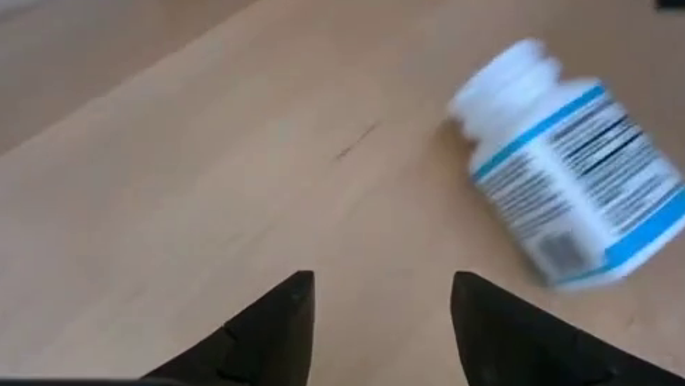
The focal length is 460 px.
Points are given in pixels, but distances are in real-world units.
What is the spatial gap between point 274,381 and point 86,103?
0.437 ft

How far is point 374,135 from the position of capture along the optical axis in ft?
0.592

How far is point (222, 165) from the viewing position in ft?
0.541

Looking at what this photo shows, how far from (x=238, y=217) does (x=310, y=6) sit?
9.6 cm

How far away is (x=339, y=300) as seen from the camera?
0.513 ft

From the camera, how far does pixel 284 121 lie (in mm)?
175

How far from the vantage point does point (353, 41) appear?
194 millimetres

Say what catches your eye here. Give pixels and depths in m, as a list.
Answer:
- white bottle (573,183): 0.144 m

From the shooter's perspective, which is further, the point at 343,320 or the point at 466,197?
the point at 466,197

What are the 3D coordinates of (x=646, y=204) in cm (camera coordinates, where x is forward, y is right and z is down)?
(14.6, 9.7, 0.4)

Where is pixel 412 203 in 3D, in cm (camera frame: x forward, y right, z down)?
(17.4, 2.7, 0.4)

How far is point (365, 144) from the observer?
178mm

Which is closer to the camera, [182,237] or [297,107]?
[182,237]

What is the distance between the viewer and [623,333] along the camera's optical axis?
0.173 metres

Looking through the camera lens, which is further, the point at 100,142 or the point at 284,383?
the point at 100,142

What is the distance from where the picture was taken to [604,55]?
8.58 inches

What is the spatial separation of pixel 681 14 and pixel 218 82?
23.3 centimetres
